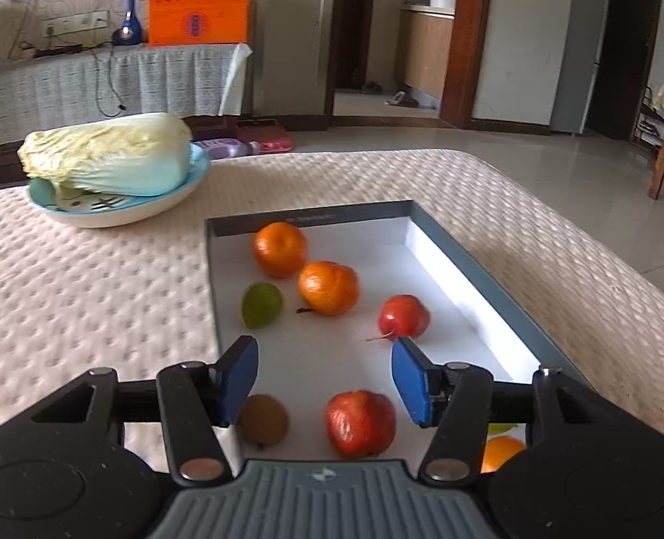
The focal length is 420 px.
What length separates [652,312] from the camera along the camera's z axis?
30.1cm

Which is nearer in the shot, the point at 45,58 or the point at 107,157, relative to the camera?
the point at 107,157

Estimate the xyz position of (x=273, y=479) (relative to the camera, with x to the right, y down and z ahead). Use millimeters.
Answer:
(-9, 32, 57)

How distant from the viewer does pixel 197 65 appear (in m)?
1.439

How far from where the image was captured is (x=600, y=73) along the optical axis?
9.443 feet

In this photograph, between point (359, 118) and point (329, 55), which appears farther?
point (359, 118)

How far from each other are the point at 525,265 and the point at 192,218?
31.4 cm

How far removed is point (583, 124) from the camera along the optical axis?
2.944m

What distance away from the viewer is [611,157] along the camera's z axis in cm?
265.2

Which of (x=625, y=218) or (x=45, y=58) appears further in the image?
(x=625, y=218)

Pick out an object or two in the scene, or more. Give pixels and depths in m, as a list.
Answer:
- brown kiwi [262,420]: 0.187 m
- shallow grey tray [488,283]: 0.258 m
- green fruit [262,303]: 0.253 m
- larger red fruit [360,423]: 0.177 m
- red apple [402,317]: 0.245 m
- cabbage [106,154]: 0.345 m

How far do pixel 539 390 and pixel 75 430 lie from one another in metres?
0.098

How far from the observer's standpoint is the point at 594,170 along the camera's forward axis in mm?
2294

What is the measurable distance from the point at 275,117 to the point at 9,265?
195.9 cm

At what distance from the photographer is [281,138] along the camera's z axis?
6.133 ft

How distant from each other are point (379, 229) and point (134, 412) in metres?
0.279

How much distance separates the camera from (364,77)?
3.296 meters

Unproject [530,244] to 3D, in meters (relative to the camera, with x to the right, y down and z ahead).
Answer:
(0.200, -0.024, 0.386)
